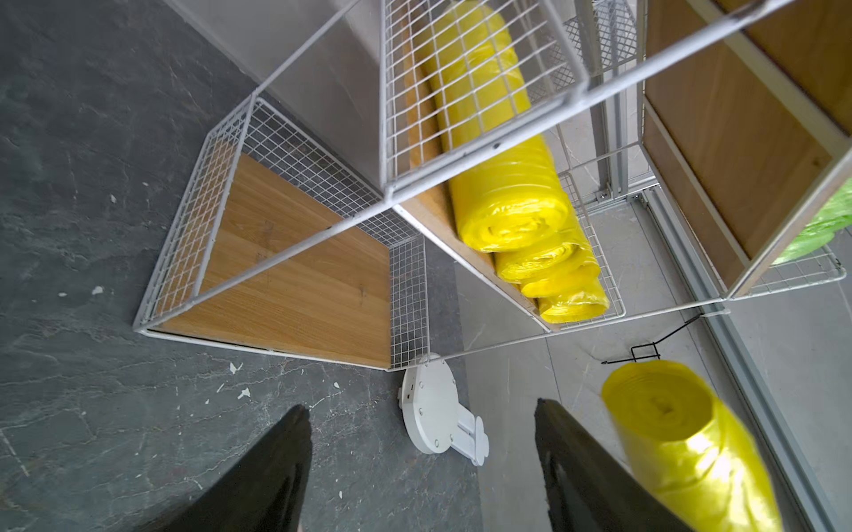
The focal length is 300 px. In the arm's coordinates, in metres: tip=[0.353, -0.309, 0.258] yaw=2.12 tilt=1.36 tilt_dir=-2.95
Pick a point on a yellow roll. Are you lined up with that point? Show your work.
Yellow roll: at (510, 200)
Spot straight below the gripper: (109, 471)
Offset right in the picture ≈ 0.002 m
Offset up in the picture ≈ 0.075 m
Picture right, in the arm's axes = (cos(yaw), sin(yaw)) = (cos(2.12), sin(2.12)) = (-0.522, 0.853)
Picture up, in the arm's axes = (-sin(yaw), cos(yaw)) = (-0.853, -0.522)
Move = offset right · picture right + offset up · picture up = 0.002 · (-0.522, 0.853) + 0.075 · (-0.853, -0.522) = (-0.065, -0.037) m
Target = tip + move = (0.353, -0.309) + (-0.065, -0.037) = (0.288, -0.346) m
Length of the move = √((-0.065)² + (-0.037)²) = 0.075 m
Lined up (within 0.02 m)? 0.075 ≥ 0.02, so no
